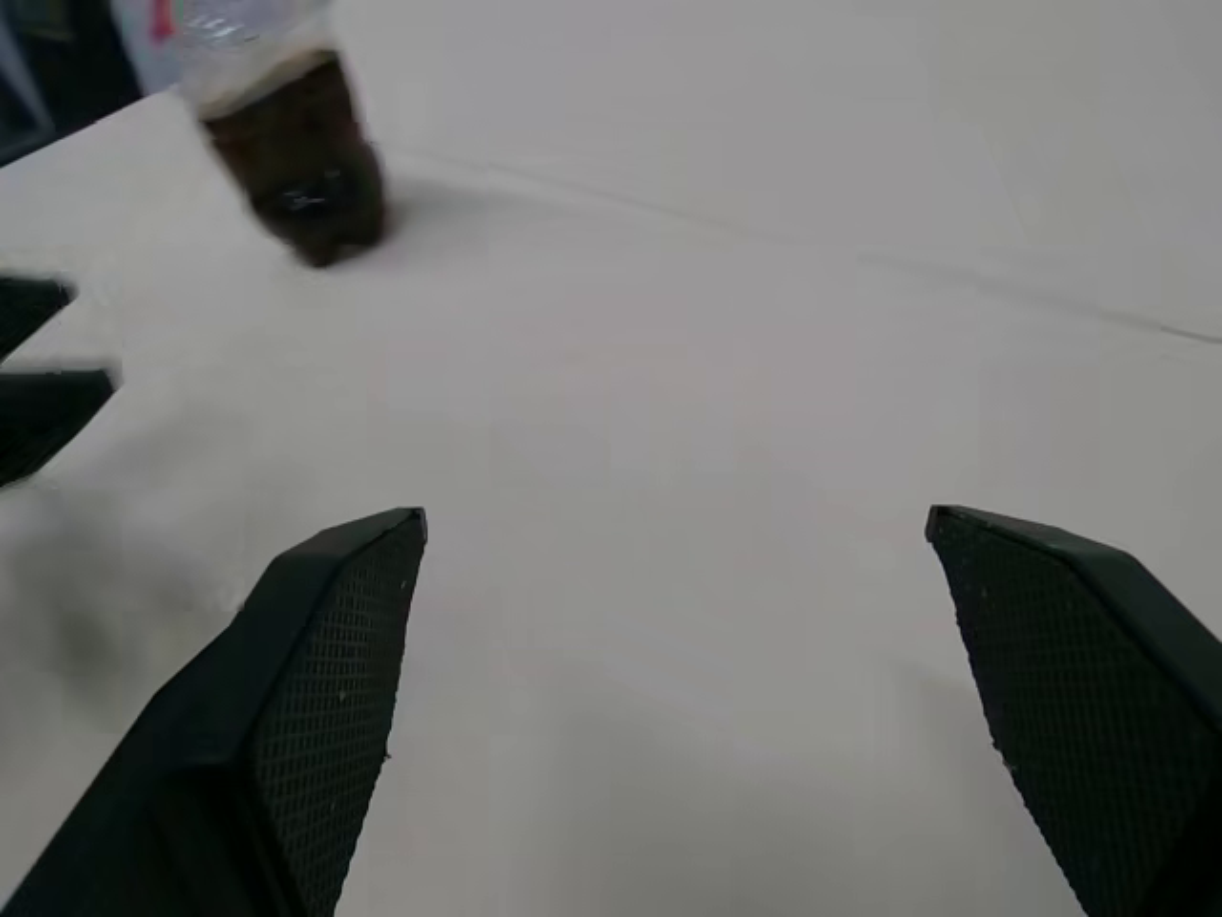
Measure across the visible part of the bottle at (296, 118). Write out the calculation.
Physical span ≈ 6.1 cm
Endpoints: (213, 145), (351, 101)
Apparent span = √((351 - 213)² + (145 - 101)²) = 145 px
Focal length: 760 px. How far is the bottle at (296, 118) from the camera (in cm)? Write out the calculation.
Distance from the camera = focal length · physical span / apparent span = 760 · 6.1 / 145 = 32.0 cm
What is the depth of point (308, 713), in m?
0.065
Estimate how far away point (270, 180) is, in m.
0.327
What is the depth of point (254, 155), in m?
0.319
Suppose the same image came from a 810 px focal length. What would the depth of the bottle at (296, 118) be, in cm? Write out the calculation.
Distance from the camera = focal length · physical span / apparent span = 810 · 6.1 / 145 = 34.1 cm
